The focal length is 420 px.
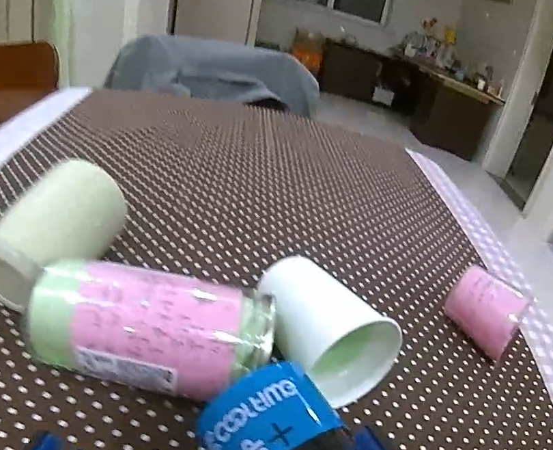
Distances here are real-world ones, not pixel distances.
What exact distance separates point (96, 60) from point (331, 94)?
3.199 meters

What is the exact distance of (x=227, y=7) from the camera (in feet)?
11.523

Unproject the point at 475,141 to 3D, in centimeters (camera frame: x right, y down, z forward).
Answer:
(206.0, -94.5, 397.5)

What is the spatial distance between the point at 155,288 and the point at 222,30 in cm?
391.5

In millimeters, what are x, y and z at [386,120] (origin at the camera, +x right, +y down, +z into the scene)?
(1211, -1162, 4412)

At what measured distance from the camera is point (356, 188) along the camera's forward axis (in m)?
0.572

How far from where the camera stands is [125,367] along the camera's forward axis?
20.0 centimetres

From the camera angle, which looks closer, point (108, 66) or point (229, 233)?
point (229, 233)

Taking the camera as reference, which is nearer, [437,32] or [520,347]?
[520,347]

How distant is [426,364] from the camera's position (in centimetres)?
31.4

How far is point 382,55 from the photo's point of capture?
4.704 meters

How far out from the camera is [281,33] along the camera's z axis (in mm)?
4791

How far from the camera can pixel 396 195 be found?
59.4cm

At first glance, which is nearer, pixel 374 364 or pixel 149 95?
pixel 374 364

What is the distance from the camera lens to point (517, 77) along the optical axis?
345.1 cm

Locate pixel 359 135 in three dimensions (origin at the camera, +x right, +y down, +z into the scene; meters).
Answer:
(0.166, -0.181, 0.816)

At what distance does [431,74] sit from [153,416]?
4474mm

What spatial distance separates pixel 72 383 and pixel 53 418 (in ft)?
0.092

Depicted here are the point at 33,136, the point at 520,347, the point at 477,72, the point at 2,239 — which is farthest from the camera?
the point at 477,72

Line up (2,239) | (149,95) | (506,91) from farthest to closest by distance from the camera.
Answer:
(506,91)
(149,95)
(2,239)

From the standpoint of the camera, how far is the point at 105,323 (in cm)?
19.8

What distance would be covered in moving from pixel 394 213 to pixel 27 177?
0.447 meters
